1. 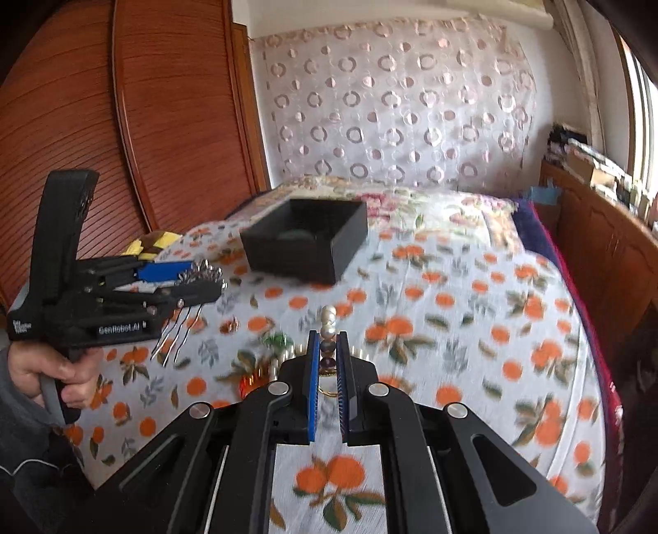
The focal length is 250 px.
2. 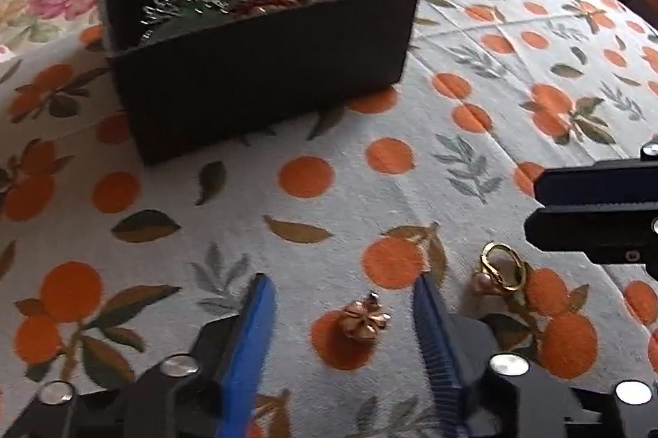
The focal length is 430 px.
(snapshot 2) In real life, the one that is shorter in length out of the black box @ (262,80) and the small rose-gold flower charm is the small rose-gold flower charm.
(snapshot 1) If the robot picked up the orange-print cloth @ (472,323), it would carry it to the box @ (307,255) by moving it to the left in the frame.
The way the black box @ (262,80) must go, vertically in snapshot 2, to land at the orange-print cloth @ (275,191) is down.
